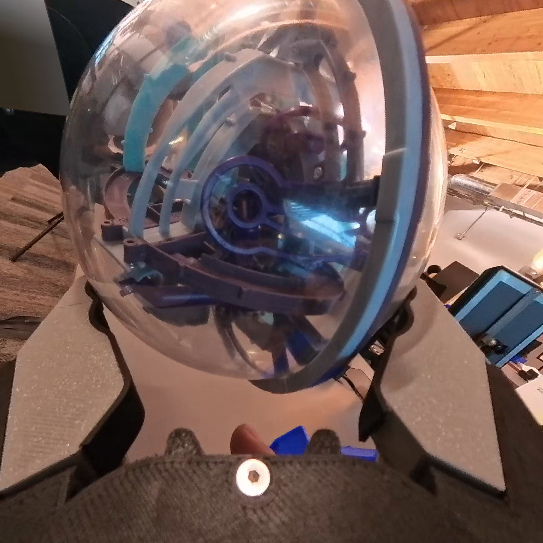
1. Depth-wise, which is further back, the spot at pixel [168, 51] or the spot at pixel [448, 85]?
spot at pixel [448, 85]
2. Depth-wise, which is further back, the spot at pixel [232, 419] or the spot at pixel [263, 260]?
spot at pixel [232, 419]
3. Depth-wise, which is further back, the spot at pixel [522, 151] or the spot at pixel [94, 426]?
spot at pixel [522, 151]
